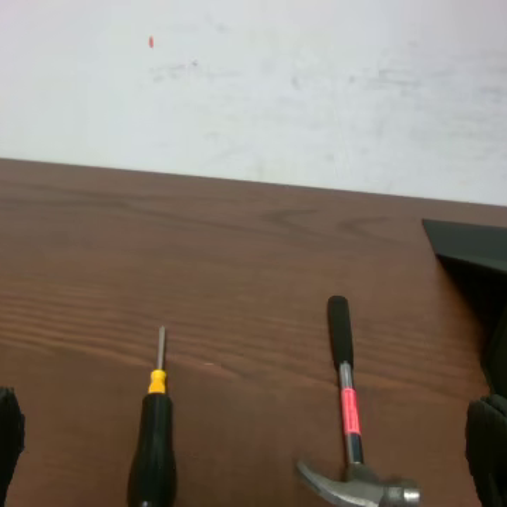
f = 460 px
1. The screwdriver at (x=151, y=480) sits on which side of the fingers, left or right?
Left.
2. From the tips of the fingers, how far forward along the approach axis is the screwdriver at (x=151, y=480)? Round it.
0.09 m.
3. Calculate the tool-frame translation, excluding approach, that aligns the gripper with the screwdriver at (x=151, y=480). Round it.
Left 0.05 m, then down 0.14 m.
